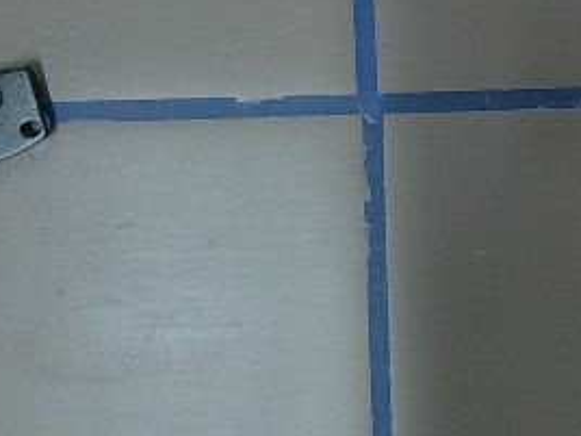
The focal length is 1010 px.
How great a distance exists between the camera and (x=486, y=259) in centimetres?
48.2

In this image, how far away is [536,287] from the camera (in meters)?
0.48

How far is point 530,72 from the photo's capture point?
467 mm

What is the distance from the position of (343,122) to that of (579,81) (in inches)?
4.51

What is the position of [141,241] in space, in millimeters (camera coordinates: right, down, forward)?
(-70, 11, 496)

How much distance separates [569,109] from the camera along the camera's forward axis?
46.8cm

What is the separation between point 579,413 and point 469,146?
0.14 meters

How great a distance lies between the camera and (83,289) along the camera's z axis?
19.75 inches

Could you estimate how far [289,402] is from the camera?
50.2 cm

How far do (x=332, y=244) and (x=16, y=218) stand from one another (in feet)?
0.49

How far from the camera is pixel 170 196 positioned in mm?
491

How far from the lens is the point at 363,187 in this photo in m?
0.48

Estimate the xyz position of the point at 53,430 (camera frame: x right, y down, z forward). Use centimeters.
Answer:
(-11.5, 10.4, 51.4)

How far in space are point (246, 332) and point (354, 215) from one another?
0.08m

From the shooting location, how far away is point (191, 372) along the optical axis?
1.652ft

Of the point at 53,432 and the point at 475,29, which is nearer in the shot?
the point at 475,29

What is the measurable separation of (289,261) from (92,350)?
105 millimetres

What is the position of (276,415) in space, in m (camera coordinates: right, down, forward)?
(-0.006, 0.097, 0.503)

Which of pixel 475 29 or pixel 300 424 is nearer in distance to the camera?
pixel 475 29

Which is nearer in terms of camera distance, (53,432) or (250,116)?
(250,116)
